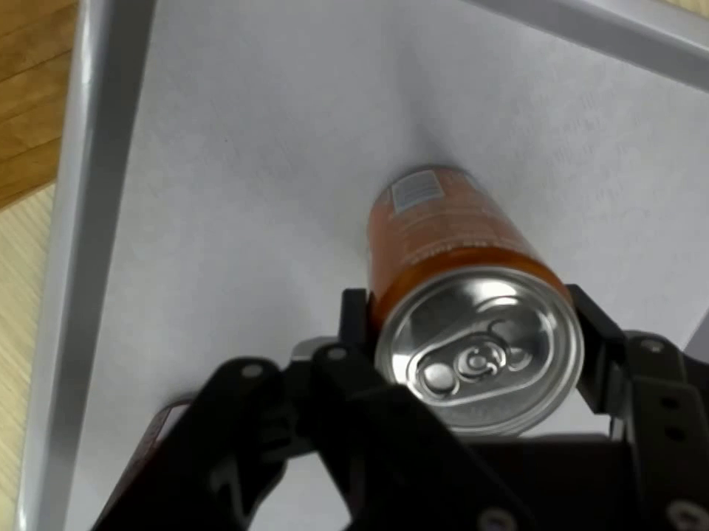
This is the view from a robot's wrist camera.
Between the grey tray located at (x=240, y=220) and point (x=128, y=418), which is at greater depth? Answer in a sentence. Comparing how far the grey tray located at (x=240, y=220) and point (x=128, y=418) are from the camera, the farther is point (x=128, y=418).
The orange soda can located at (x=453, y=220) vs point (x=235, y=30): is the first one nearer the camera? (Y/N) Y
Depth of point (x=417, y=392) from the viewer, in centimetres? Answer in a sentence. Point (x=417, y=392) sits 14.5 cm from the camera.
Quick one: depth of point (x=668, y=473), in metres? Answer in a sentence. The depth of point (x=668, y=473) is 0.076 m.
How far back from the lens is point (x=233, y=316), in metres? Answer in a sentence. Point (x=233, y=316) sits 0.251 m from the camera.
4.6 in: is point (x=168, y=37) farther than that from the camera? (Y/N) Y
